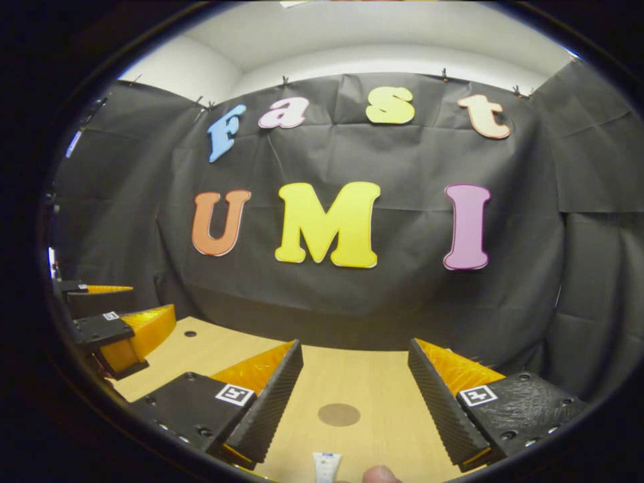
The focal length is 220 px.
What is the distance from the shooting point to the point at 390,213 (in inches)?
25.30

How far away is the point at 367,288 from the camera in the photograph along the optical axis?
0.649 m

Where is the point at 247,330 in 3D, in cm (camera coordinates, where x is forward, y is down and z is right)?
(76.3, 37.9, -30.2)

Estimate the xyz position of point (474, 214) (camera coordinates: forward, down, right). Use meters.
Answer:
(0.559, -0.109, 0.461)

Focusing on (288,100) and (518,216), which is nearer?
(518,216)

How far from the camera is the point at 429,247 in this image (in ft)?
1.964

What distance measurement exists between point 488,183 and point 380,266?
488mm

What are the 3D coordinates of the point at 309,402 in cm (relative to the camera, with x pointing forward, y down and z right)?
(38.0, 41.7, -4.8)

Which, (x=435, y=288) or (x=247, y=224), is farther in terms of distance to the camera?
(x=247, y=224)

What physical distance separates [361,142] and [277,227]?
0.440 meters

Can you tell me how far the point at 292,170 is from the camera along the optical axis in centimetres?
75.3

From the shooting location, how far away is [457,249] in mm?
572

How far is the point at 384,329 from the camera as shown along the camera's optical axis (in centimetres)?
63.5

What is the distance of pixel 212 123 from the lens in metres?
0.877

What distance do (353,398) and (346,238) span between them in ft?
1.691

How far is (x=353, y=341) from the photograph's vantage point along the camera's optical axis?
0.660 m

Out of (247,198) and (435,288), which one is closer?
(435,288)

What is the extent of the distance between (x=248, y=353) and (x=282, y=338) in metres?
0.158

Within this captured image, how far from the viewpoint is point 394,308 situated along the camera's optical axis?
2.061ft

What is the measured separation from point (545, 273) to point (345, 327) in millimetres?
750

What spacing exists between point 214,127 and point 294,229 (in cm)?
77.8
